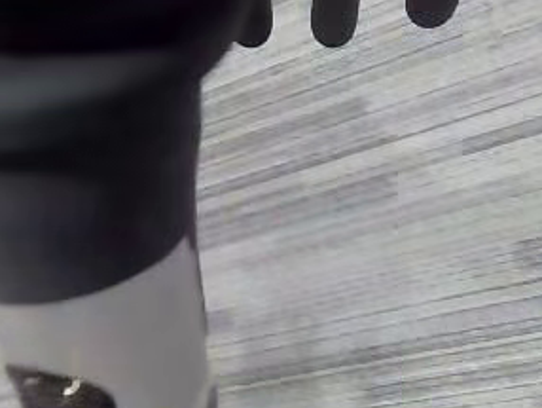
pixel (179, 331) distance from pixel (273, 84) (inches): 26.4
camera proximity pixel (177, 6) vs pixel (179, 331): pixel (177, 6)
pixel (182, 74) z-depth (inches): 2.1
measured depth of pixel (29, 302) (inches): 2.5
